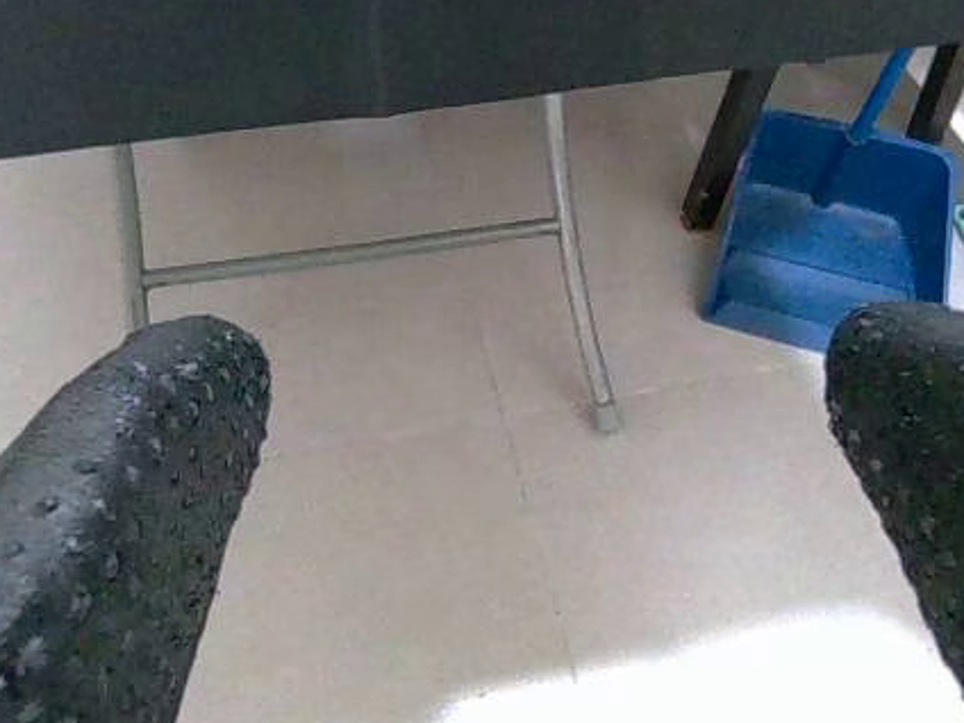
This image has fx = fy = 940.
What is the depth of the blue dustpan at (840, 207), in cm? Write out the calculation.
True size ≈ 24.4 cm
Edge pixels: (722, 254), (952, 163)
Size in the image = √((952 - 722)² + (254 - 163)²) = 247 px
Depth = focal length · true size / size in the image = 940 · 24.4 / 247 = 92.9 cm
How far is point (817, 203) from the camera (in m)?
1.006
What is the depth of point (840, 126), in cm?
96.4
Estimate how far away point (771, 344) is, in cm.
97.9
